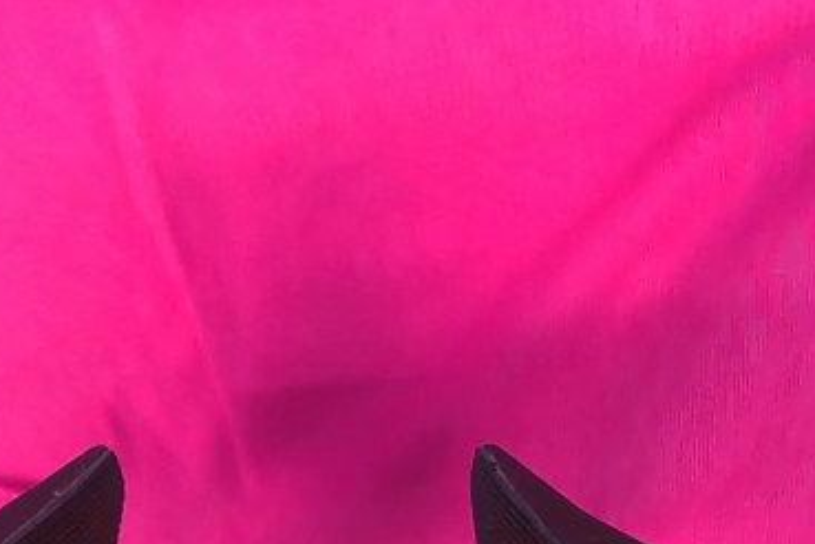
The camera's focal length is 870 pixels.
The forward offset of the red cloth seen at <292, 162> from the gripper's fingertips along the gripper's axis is 58 millimetres.
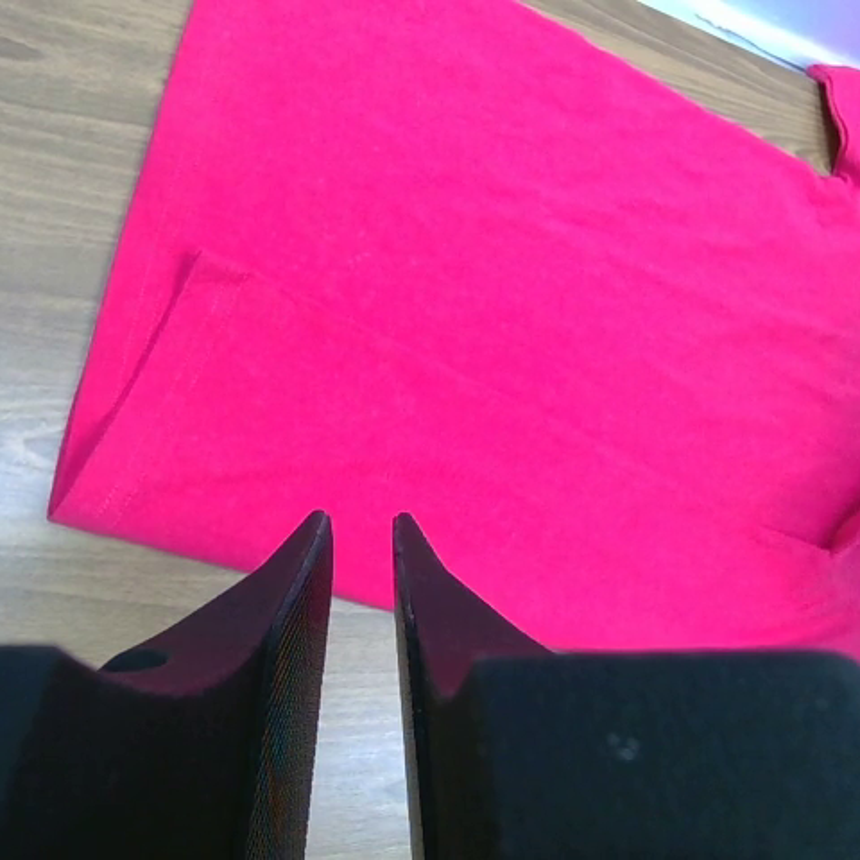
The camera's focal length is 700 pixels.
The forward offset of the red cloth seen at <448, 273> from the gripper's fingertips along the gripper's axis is 212 millimetres.
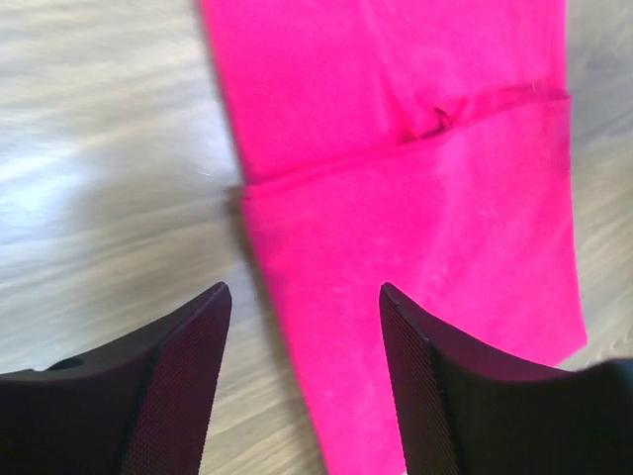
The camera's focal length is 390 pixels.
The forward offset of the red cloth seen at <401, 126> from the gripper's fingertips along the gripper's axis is 108 millimetres.
